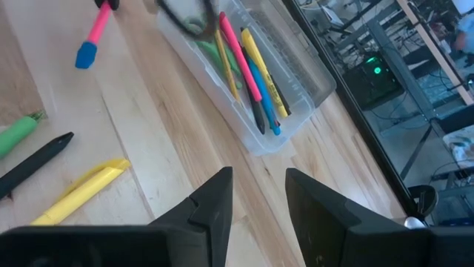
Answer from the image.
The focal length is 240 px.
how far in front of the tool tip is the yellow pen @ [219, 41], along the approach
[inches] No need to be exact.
Still 9 in.
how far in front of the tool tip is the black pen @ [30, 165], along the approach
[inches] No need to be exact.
Still 2 in.
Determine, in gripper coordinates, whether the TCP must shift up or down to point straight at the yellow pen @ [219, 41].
Move up.
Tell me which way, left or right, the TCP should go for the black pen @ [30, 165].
The answer is left.
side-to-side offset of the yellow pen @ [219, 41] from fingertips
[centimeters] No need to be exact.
3 cm to the left.
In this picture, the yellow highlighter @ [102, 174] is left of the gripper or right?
Left, judging by the image.
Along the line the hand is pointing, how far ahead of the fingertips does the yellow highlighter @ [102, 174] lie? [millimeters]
Approximately 63 mm.
